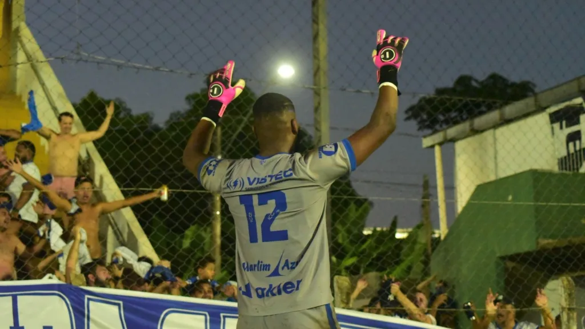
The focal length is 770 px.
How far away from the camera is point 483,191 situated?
10836 mm

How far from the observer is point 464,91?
25.4 ft

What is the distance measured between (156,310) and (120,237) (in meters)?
2.28

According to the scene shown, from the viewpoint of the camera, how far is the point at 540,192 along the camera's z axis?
370 inches

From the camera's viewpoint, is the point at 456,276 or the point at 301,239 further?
the point at 456,276

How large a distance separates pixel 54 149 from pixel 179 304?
2398 millimetres

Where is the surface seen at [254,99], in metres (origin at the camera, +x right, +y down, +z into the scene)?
(-0.37, -0.63, 7.48)

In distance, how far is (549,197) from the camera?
370 inches

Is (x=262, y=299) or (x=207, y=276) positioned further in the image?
(x=207, y=276)

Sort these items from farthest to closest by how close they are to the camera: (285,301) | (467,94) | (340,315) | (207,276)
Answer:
(467,94)
(207,276)
(340,315)
(285,301)

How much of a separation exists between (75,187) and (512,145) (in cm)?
800

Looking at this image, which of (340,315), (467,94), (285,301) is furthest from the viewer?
(467,94)

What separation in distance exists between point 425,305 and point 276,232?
4389mm

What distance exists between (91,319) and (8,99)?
295cm

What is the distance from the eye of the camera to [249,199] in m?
2.74

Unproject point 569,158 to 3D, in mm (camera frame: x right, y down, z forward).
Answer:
(4083, -88, 11414)

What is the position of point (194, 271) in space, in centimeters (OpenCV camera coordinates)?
(-87, 95, 686)

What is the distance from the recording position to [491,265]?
10039mm

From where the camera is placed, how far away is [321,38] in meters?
5.35

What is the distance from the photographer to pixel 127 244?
23.0 ft

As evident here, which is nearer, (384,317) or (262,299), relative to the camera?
(262,299)

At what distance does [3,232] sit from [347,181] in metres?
2.78

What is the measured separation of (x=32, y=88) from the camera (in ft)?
22.7
